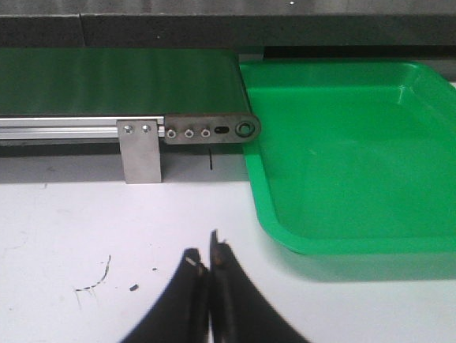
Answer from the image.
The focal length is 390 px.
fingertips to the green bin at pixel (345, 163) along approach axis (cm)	27
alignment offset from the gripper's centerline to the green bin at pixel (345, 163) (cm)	14 right, then 6 down
